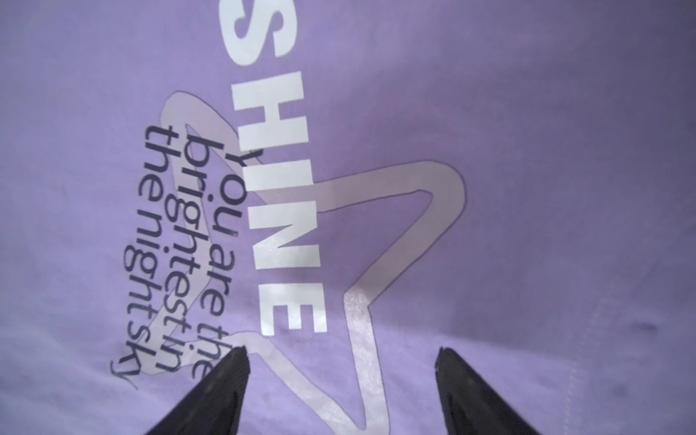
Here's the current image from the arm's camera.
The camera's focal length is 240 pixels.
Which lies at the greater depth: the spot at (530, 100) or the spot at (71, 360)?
The spot at (71, 360)
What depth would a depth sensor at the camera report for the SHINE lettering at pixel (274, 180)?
About 112 millimetres
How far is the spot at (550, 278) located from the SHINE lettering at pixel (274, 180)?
About 123 millimetres
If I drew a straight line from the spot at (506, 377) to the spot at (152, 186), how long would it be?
About 185 millimetres
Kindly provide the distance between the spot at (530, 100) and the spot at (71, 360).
About 268 millimetres
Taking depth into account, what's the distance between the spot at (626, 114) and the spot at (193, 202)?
About 181 millimetres
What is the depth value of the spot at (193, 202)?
About 120 millimetres
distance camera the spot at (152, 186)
About 122 millimetres
